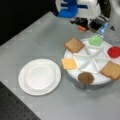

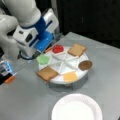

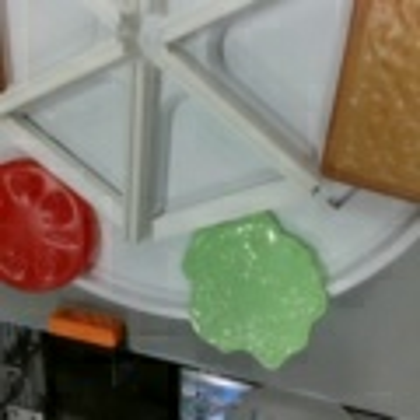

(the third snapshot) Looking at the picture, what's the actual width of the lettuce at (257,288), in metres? 0.069 m
